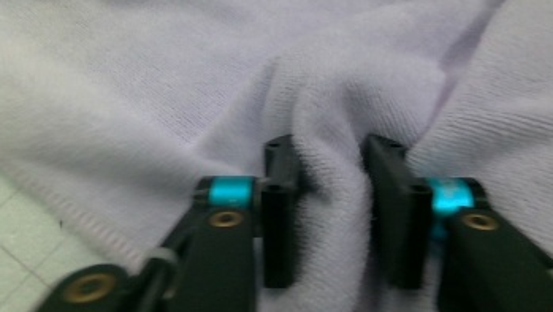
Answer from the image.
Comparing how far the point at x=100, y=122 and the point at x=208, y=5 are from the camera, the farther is the point at x=208, y=5.
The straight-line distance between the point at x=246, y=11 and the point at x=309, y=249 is 11.3 centimeters.
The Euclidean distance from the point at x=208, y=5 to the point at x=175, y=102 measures 5.9 centimeters.
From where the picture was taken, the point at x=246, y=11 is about 15.3 centimeters away.
